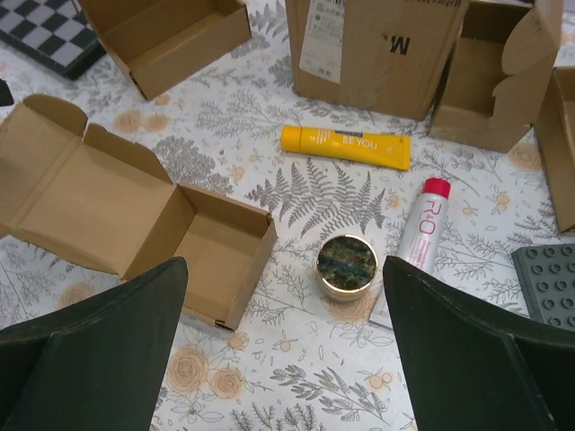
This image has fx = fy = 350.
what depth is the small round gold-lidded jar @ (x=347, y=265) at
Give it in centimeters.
31.8 centimeters
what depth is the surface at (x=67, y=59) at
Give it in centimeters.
49.9 centimeters
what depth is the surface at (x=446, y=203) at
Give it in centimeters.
35.6 centimeters
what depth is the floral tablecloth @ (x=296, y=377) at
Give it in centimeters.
32.9 centimeters
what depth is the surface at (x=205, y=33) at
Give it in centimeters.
45.9 centimeters
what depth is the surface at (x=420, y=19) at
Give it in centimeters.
31.3 centimeters
